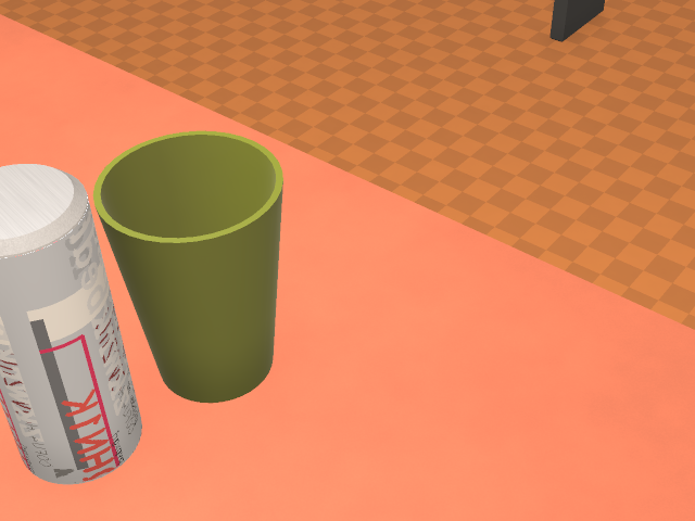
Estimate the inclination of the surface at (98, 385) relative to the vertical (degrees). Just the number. 0
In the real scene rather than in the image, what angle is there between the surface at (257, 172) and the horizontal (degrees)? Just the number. 83
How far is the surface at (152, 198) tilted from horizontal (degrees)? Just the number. 84
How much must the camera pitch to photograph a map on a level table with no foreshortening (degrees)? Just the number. 49
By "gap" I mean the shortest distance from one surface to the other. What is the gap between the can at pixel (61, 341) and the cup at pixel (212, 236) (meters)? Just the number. 0.007
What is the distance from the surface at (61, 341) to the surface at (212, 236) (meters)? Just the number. 0.068
